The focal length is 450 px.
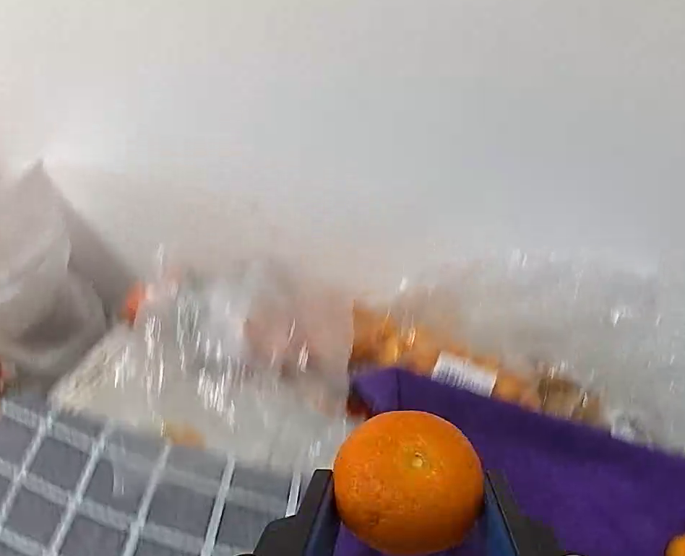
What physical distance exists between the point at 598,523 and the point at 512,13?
47.5 cm

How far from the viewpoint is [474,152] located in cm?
42.3

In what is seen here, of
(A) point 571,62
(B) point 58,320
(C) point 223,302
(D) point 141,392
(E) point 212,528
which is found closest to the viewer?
(E) point 212,528

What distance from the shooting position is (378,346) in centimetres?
40.8

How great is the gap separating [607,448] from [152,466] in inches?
14.66

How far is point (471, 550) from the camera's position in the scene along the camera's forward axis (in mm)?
227

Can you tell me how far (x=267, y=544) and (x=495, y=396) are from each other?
1.024ft

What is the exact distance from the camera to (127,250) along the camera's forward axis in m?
0.506

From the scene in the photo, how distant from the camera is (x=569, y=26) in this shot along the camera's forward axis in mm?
360

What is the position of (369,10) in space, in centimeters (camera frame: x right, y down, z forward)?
(1.6, -27.1, 38.9)

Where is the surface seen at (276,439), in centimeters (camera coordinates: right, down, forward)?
(-4.6, 10.5, 27.9)

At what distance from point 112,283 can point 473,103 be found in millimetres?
467

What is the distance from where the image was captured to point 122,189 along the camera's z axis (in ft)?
1.584

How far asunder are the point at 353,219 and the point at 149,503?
0.331 m

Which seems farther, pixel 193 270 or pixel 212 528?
pixel 193 270

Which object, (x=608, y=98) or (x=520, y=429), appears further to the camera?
(x=608, y=98)

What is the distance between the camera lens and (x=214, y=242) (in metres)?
0.488

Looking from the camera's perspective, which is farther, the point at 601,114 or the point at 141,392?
the point at 601,114

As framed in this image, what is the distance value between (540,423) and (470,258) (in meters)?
0.175

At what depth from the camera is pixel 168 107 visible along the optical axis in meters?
0.446

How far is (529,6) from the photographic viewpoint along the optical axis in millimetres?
361

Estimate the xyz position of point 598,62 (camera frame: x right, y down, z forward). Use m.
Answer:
(0.246, -0.240, 0.368)

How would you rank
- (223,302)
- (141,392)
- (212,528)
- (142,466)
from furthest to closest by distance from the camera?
(223,302) > (141,392) > (142,466) > (212,528)
